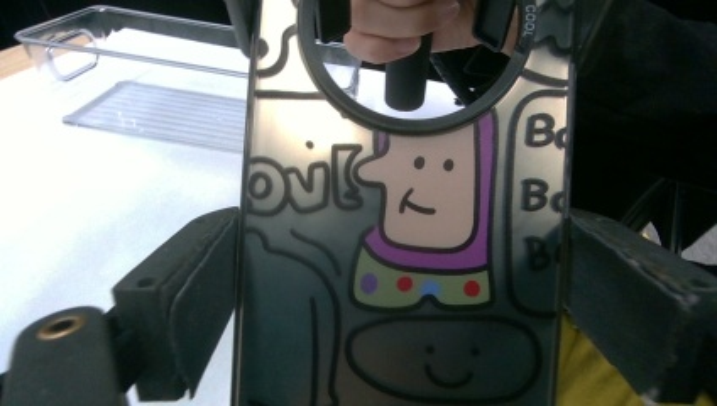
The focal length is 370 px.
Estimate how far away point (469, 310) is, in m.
0.078
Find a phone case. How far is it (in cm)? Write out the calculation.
Pixel: (399, 298)
Edge pixels: (244, 196), (562, 208)
Size in pixels = sqrt((562 - 244)**2 + (208 - 196)**2) = 318 px
Physical size ~ 6.8 cm
Distance from the camera = focal length * physical size / size in pixels = 370 * 6.8 / 318 = 7.9 cm
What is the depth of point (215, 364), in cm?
18.3
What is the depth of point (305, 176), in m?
0.078
